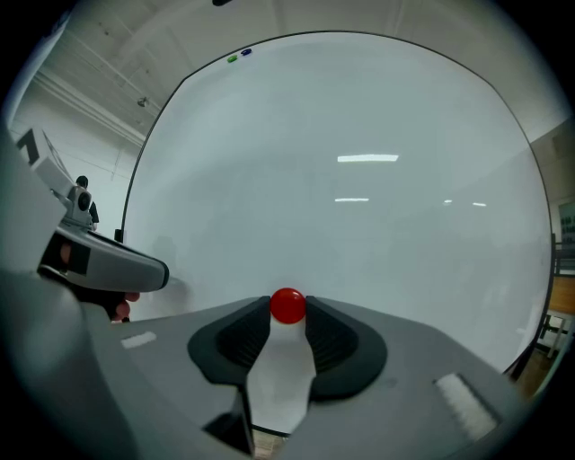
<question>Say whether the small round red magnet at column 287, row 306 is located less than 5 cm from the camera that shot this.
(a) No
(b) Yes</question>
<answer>a</answer>
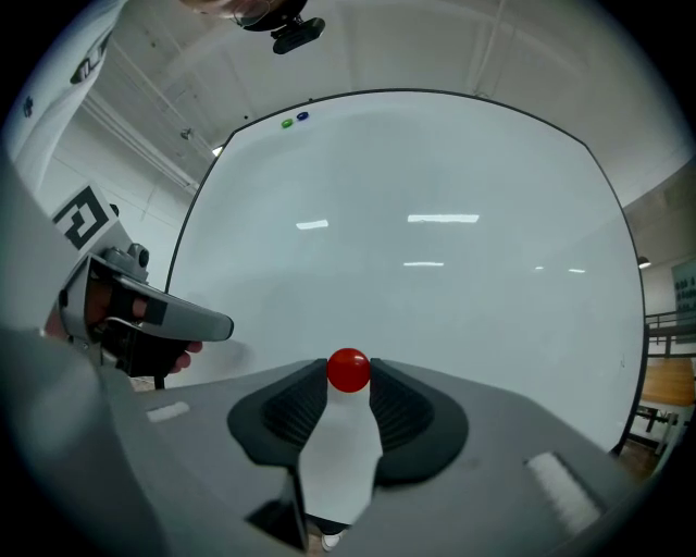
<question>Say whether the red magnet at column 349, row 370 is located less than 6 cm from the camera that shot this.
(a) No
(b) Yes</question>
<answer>a</answer>
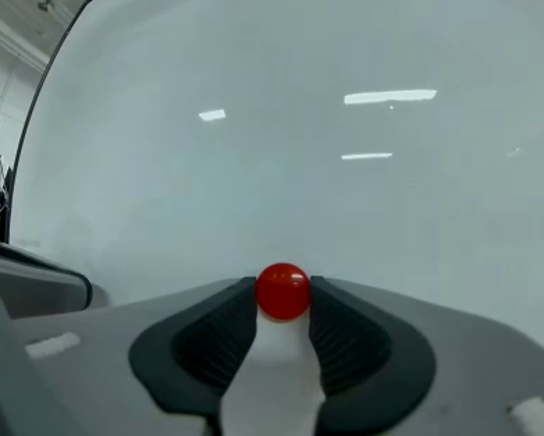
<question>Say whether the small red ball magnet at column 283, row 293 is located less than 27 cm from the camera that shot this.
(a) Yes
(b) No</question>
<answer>a</answer>
